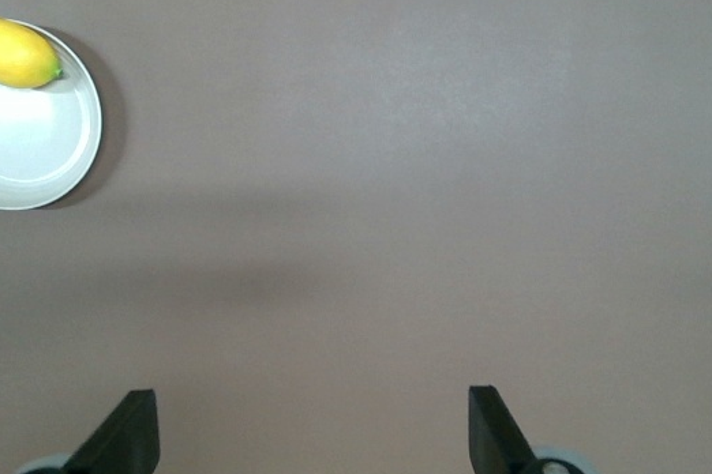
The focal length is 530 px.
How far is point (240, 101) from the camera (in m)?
0.569
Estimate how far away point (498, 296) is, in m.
0.600
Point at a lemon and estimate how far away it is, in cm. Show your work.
Position in the image: (2, 49)
Edge pixels: (1, 84), (21, 24)
Size in pixels = √((21 - 1)² + (84 - 24)²) = 63 px
Real size ≈ 6.2 cm
Distance from the camera = focal length · real size / size in pixels = 530 · 6.2 / 63 = 52.2 cm
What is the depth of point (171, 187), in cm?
58.1
